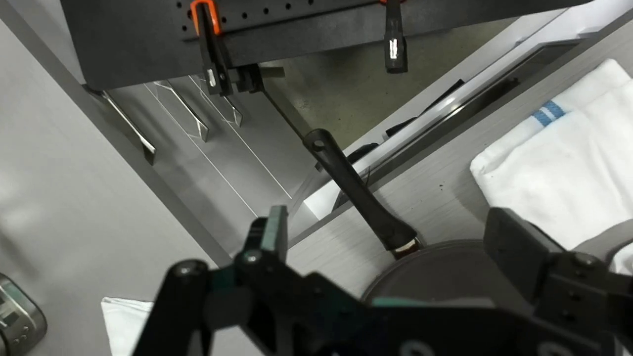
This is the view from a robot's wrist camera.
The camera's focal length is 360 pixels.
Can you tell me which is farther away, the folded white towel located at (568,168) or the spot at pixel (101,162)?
the spot at pixel (101,162)

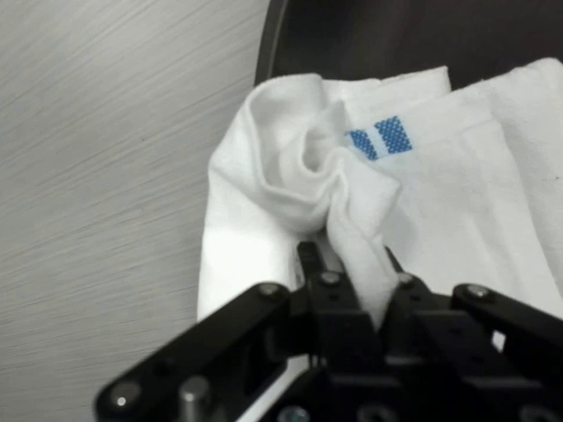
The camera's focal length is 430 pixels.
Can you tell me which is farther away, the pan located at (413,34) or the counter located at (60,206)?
the counter

